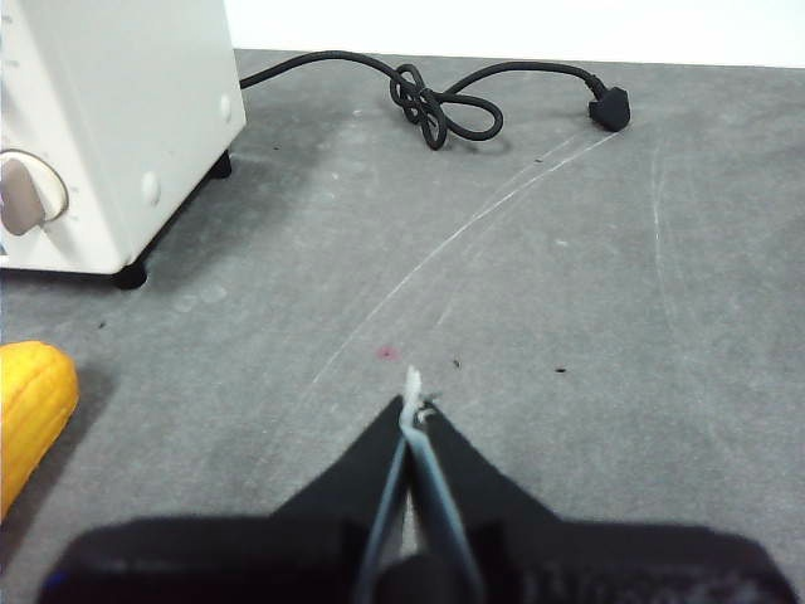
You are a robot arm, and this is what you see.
> Check whether the corn sits less than 8cm away from the jaw tips.
[A] Yes
[B] No
B
